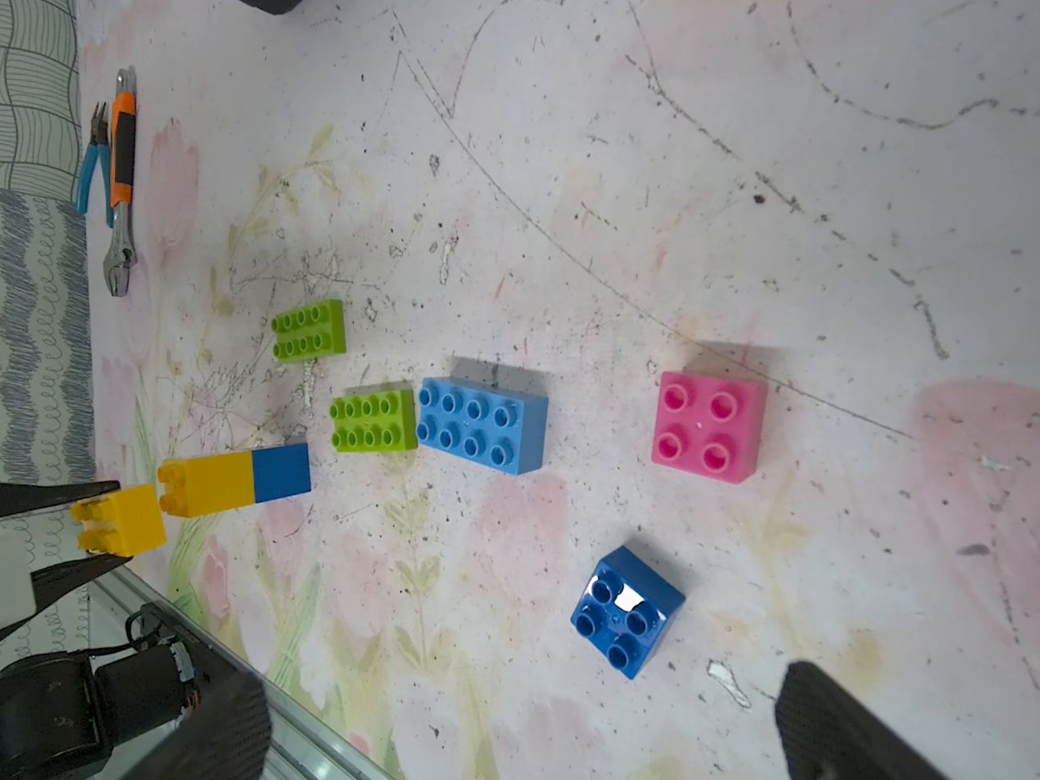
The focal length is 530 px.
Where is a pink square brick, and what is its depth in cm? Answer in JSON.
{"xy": [711, 410], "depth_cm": 17.8}
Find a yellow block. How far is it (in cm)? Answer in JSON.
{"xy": [123, 522], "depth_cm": 27.5}
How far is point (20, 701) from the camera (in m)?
0.39
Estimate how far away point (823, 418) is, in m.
0.18
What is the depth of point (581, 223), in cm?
23.0
